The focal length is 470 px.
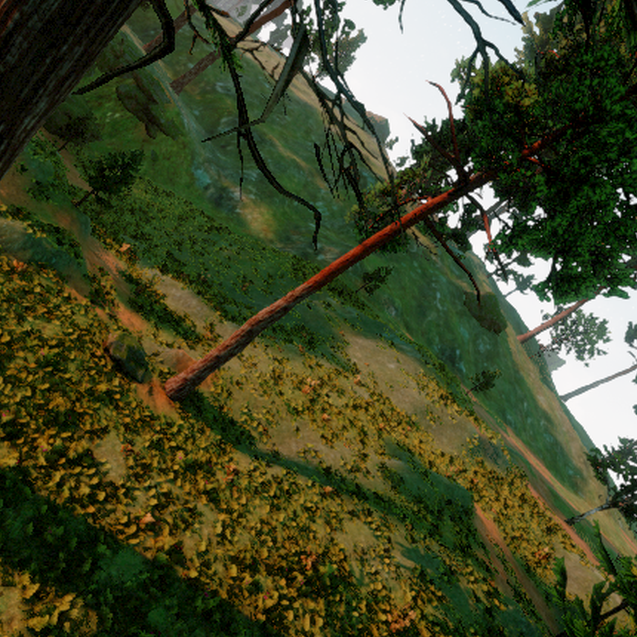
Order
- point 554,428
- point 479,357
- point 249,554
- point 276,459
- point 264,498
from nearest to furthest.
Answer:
point 249,554 → point 264,498 → point 276,459 → point 479,357 → point 554,428

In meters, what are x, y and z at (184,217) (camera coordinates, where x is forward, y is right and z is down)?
(35.05, -10.35, -7.80)

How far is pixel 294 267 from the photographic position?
117 ft

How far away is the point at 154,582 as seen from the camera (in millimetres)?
9511

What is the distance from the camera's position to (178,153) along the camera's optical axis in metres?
38.3

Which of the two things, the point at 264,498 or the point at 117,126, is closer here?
the point at 264,498

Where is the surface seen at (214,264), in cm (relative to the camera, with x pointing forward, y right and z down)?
(3119, -713, -367)

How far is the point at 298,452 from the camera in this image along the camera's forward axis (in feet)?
59.7

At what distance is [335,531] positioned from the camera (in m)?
15.9

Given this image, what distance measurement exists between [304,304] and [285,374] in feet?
36.7

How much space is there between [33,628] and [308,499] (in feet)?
32.2

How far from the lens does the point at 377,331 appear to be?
112 feet

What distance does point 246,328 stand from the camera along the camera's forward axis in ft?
50.8

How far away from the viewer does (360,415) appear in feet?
75.2

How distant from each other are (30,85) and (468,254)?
226 ft

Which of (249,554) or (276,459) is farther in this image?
(276,459)

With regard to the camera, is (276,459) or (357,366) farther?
(357,366)

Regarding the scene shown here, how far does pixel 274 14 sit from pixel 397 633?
1905 inches

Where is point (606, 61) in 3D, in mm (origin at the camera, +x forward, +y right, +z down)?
(12276, 6895, -6268)

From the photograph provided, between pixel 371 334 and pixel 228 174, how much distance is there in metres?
21.3

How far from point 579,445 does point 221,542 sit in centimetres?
6068

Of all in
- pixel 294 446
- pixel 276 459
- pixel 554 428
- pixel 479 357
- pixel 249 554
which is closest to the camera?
pixel 249 554

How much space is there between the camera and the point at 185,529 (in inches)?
447
